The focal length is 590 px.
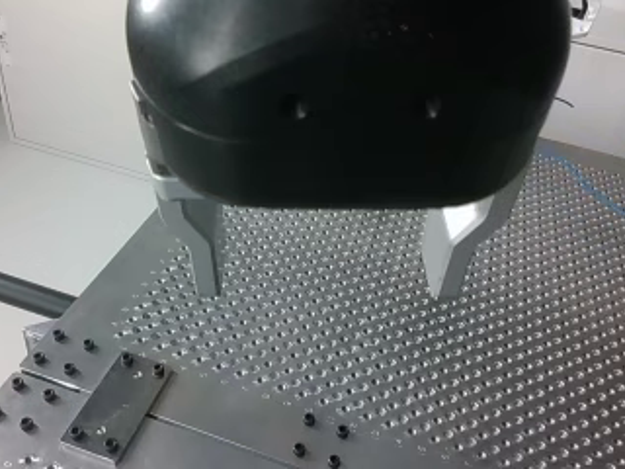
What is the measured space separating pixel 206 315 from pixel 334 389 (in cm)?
14.9

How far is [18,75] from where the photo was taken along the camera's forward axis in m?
1.770

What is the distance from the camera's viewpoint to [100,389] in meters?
0.496

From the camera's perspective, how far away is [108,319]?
56.3 centimetres

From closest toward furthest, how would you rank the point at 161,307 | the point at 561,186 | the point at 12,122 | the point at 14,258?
1. the point at 161,307
2. the point at 561,186
3. the point at 14,258
4. the point at 12,122

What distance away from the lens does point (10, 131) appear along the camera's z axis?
1918 millimetres

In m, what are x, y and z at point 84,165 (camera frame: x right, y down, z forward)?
(-0.749, -0.228, 1.932)

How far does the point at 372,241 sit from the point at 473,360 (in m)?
0.194

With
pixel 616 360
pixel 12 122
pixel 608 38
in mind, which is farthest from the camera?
pixel 12 122

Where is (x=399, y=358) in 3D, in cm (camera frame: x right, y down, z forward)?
(8.5, 12.2, 58.2)

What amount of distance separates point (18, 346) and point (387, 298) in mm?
1140

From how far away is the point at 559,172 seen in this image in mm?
925

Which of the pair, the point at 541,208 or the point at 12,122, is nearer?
the point at 541,208

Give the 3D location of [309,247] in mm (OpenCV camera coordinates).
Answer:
(-3, 15, 696)

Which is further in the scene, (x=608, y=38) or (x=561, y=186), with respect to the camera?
(x=608, y=38)

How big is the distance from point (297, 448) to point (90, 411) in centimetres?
17.3

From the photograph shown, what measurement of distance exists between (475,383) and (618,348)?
181mm

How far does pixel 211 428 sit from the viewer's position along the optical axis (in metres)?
0.488

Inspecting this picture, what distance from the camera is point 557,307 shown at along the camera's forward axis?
677 mm

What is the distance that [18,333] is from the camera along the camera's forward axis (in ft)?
4.784

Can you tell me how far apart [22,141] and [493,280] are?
173.1 cm

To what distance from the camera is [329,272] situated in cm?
66.6

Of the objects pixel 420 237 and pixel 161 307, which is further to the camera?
pixel 420 237
